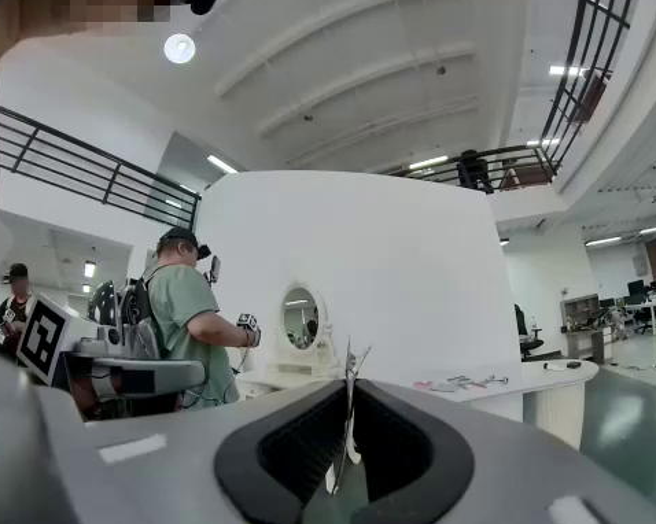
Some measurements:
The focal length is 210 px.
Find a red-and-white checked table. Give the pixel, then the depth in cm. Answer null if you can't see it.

null

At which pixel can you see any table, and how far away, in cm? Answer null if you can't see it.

<526, 382>, 63 centimeters

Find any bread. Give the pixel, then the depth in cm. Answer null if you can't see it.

null

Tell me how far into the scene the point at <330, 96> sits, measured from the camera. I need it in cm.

About 432 centimeters

